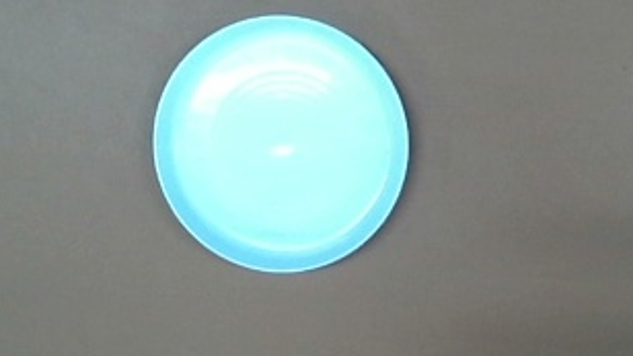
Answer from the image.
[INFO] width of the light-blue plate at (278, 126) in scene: 18.6 centimetres.
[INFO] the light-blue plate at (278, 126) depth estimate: 59.1 centimetres.
